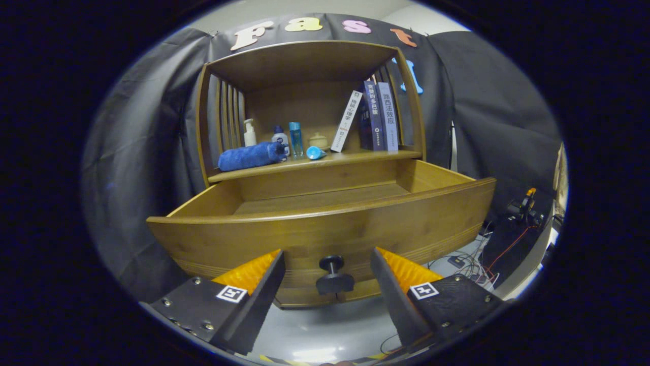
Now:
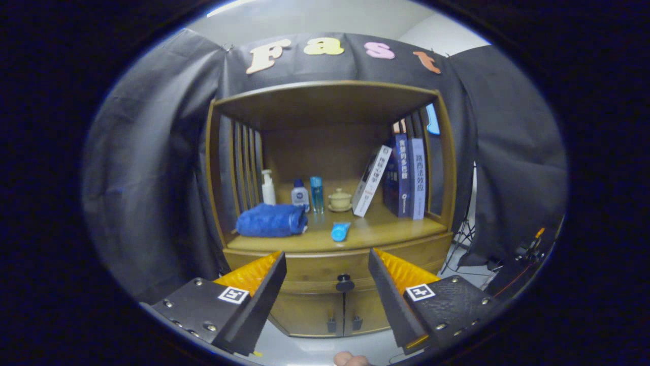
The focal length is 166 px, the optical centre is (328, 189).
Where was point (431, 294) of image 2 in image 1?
on the gripper
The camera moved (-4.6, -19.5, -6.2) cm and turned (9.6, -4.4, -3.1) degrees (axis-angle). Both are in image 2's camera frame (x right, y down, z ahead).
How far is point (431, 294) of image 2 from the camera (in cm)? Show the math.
Match in image 1: it moves with the camera, so can't triangulate
Estimated depth ≈ 5.8 cm
